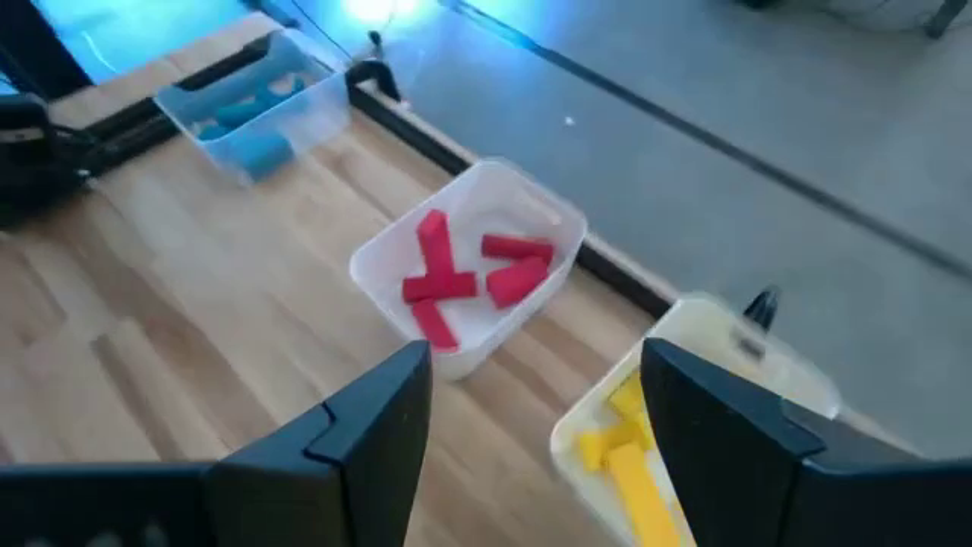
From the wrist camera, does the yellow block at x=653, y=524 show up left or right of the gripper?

Right

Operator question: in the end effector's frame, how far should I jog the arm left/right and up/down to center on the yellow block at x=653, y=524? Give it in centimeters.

11.4 cm right, 26.2 cm down

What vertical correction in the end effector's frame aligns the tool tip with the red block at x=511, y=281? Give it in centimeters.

12.2 cm down

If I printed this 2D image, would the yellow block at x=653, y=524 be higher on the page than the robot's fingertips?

No

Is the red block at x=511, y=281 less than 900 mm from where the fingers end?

Yes

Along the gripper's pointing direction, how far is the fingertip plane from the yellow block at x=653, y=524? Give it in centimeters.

19.5 cm

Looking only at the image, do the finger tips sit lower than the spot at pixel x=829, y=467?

No

